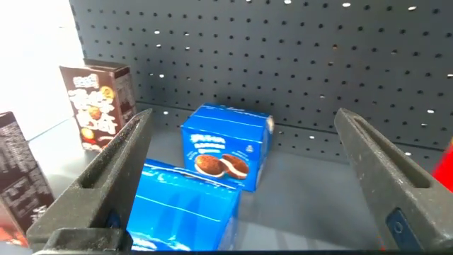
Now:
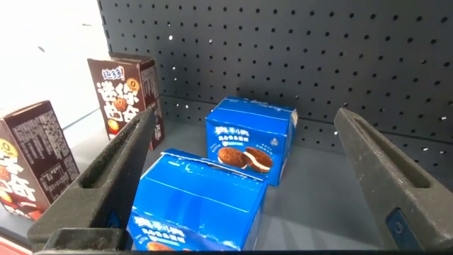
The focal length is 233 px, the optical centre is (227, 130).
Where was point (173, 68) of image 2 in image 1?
[150, 74]
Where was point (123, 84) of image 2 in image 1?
[97, 92]
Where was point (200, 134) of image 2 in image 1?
[178, 141]
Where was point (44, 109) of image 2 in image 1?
[7, 120]
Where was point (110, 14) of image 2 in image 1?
[84, 20]
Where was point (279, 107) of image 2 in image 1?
[255, 113]
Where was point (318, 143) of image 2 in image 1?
[294, 148]
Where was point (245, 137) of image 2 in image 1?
[222, 144]
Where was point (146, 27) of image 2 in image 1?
[121, 34]
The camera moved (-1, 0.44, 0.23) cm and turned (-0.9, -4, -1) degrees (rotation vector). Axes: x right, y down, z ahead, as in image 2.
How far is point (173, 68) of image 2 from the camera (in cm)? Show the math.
Match in image 1: (150, 74)
Lens distortion: small
With the camera's turn undone = (150, 74) rotated by (0.9, 4, 1) degrees = (168, 70)
Disparity in x = 168 - 173 = -5 px, too small to triangulate
Estimated depth ≈ 41.6 cm
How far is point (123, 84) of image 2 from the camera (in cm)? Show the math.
Match in image 1: (97, 92)
Lens distortion: small
With the camera's turn undone = (97, 92) rotated by (0.9, 4, 1) degrees = (118, 88)
Disparity in x = 118 - 123 = -5 px, too small to triangulate
Estimated depth ≈ 33.3 cm
